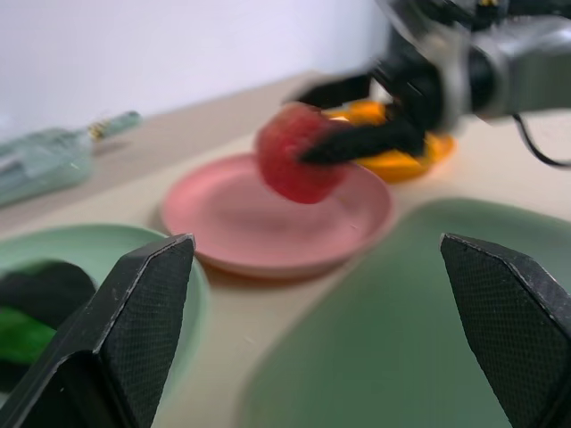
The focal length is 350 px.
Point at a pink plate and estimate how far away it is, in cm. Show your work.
Pixel: (251, 232)
Endpoints: (162, 206), (386, 229)
Apparent span = sqrt((386 - 162)^2 + (229 - 206)^2) = 225 px
Physical span: about 18.1 cm
Depth = focal length * physical span / apparent span = 350 * 18.1 / 225 = 28.2 cm
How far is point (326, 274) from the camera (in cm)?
24.7
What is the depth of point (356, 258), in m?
0.262
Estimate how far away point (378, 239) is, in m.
0.281
